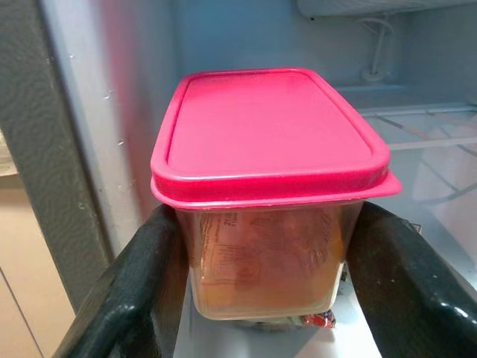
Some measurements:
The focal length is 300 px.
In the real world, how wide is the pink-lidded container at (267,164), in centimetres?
5.8 centimetres.

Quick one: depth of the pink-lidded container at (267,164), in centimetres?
7.4 centimetres.

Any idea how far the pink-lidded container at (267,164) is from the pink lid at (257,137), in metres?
0.018 metres.

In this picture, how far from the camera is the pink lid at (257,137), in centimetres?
8.9 centimetres.

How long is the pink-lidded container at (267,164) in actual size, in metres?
0.107 metres.

